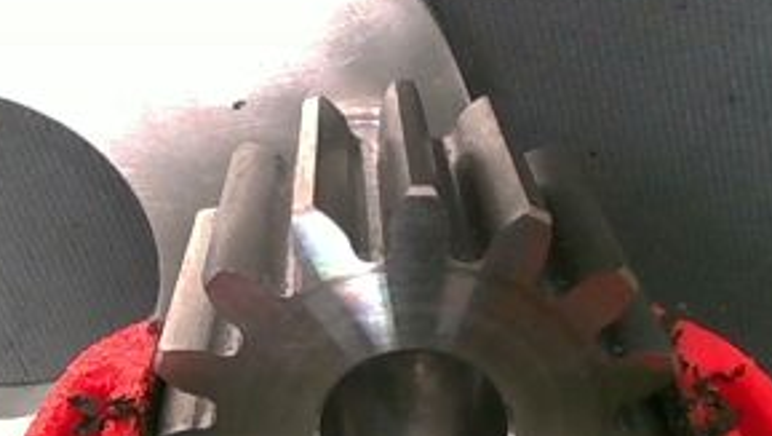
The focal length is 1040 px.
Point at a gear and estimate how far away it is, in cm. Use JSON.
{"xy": [412, 343], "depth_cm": 7.8}
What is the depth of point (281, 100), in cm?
12.4
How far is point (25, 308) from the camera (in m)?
0.14
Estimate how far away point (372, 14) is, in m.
0.12
